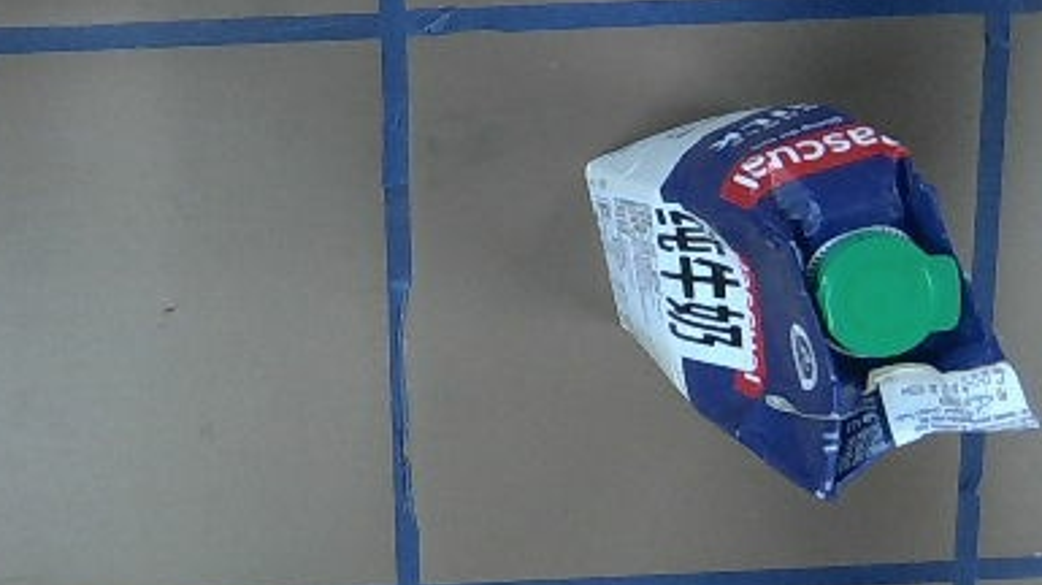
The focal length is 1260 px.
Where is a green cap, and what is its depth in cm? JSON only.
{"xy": [886, 291], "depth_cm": 31.4}
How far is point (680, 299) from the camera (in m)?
0.396
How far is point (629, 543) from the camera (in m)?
0.530
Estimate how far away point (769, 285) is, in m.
0.338
